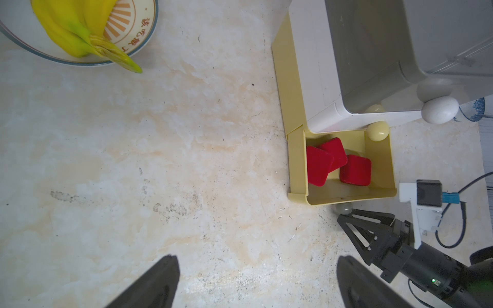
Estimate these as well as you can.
the banana located at (65, 17) side-to-side offset from the jaws ... left by 8 inches
the banana located at (65, 17) along-axis offset from fingertips ... 7 inches
